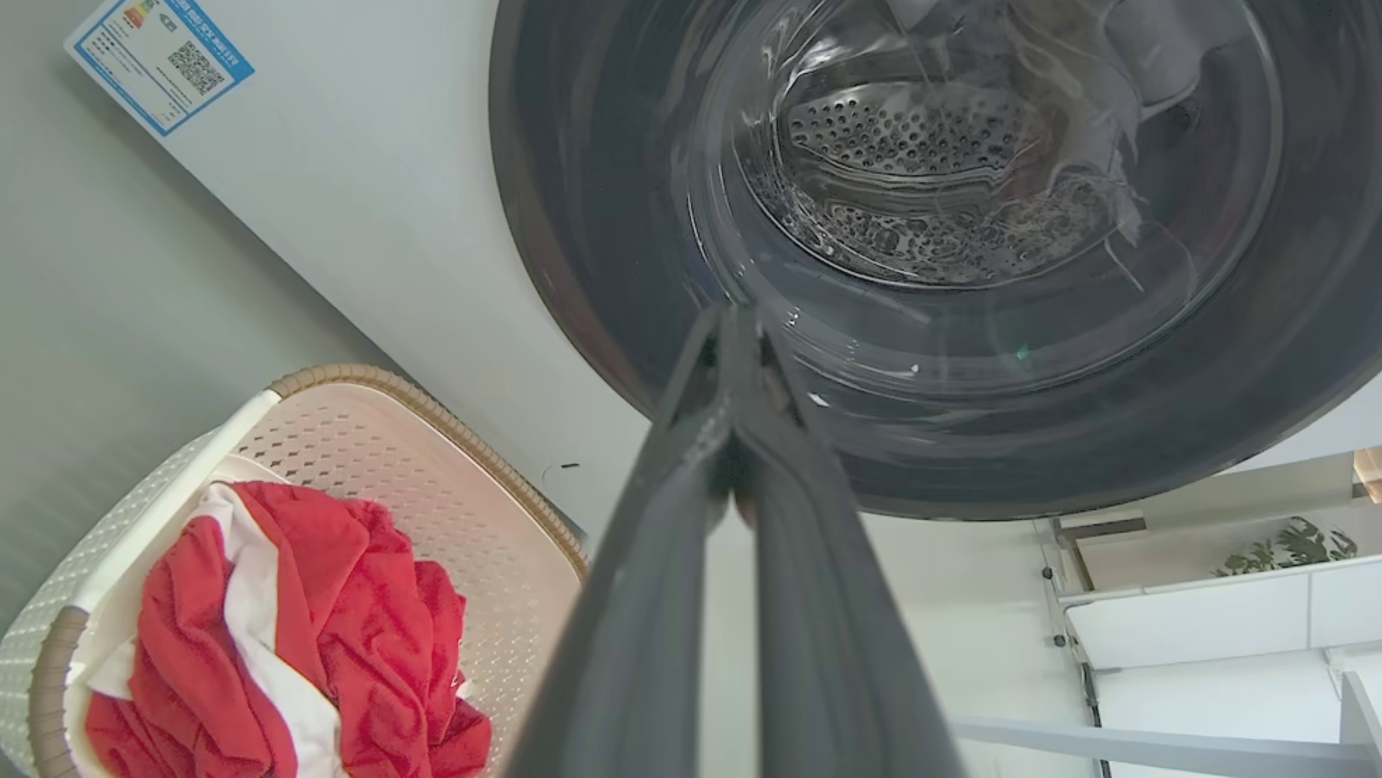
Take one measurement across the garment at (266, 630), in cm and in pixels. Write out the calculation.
Physical size ~ 18.3 cm
Endpoints: (138, 630), (461, 630)
Size in the image = 461 - 138 = 323 px
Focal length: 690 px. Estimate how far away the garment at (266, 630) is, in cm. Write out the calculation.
Depth = focal length * physical size / size in the image = 690 * 18.3 / 323 = 39.1 cm
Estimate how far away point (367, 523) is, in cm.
46.7
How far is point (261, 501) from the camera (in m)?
0.417
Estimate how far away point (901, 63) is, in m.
0.375
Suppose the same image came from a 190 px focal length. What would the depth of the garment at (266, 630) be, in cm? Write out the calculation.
Depth = focal length * physical size / size in the image = 190 * 18.3 / 323 = 10.8 cm
